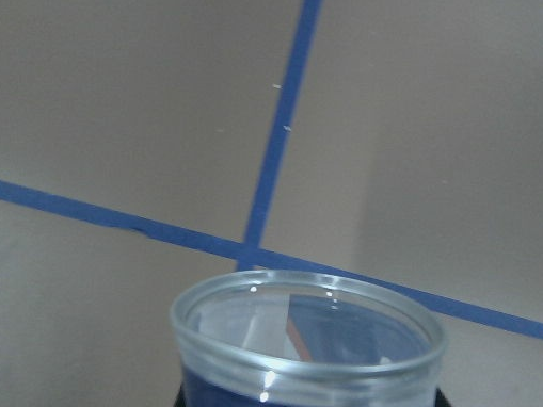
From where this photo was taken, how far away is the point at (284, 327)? I'd estimate 188 millimeters.
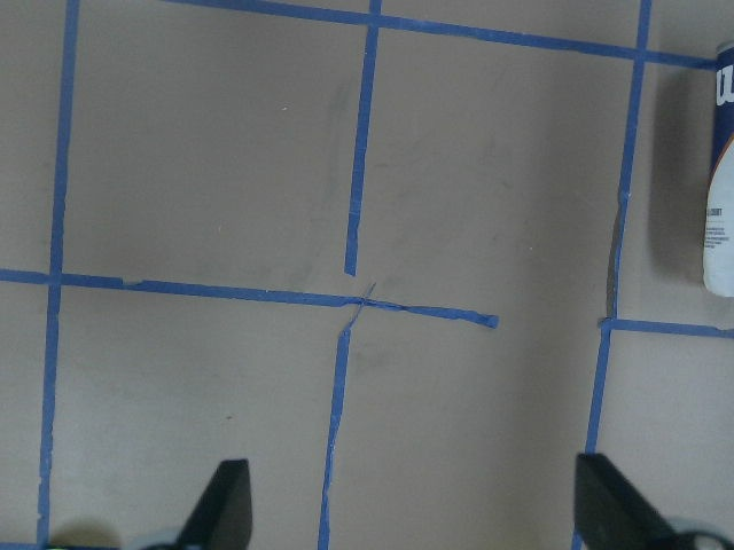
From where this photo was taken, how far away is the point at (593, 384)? I'd estimate 483 millimeters.
